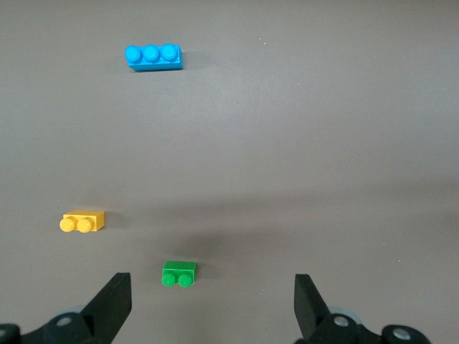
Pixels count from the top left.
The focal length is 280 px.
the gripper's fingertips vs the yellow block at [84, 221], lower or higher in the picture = lower
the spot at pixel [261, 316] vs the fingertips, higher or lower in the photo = lower
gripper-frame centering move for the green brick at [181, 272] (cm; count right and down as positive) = -9, 16
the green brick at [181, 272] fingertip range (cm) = 41
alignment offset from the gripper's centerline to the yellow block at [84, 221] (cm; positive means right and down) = -26, 6
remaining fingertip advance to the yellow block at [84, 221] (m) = 0.35
